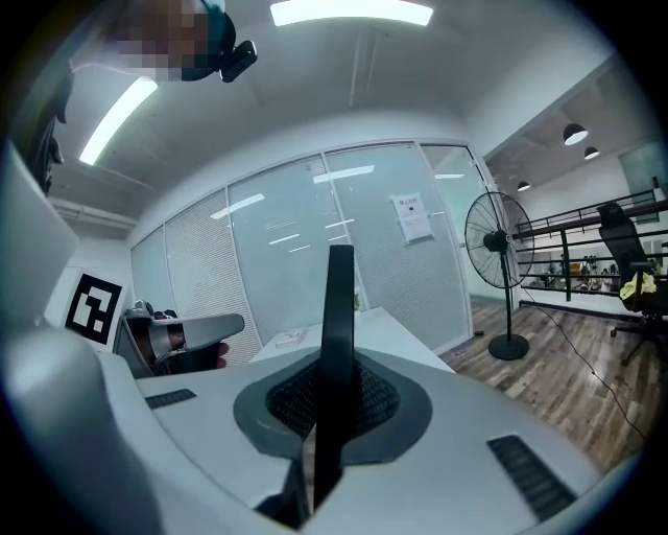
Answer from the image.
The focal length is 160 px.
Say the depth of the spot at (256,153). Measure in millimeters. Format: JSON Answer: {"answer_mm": 1431}
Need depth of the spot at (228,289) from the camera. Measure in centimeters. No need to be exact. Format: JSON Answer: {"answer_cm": 139}
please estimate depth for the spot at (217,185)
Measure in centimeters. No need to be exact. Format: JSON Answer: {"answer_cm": 143}
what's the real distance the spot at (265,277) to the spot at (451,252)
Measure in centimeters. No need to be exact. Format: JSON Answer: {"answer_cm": 187}
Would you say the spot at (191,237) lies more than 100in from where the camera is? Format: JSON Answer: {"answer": false}
